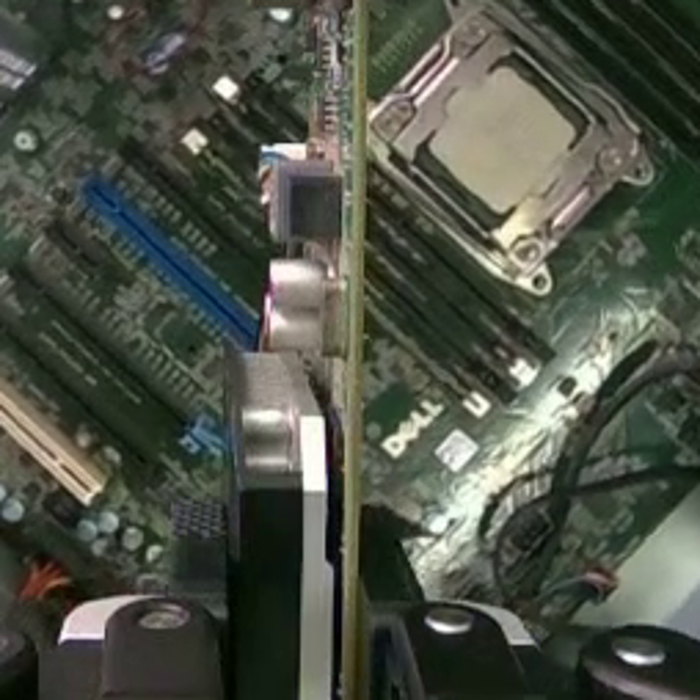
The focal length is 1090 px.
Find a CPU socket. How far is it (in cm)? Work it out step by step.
Position in the image: (502, 139)
Endpoints: (418, 61), (588, 214)
Span in pixels = √((588 - 418)² + (214 - 61)²) = 229 px
Real span ≈ 8.4 cm
Distance = focal length × real span / span in pixels = 1090 × 8.4 / 229 = 40.0 cm
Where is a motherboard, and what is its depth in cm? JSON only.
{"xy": [602, 180], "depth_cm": 40.0}
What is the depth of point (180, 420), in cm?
40.5
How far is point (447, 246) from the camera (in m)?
0.40
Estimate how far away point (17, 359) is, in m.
0.41
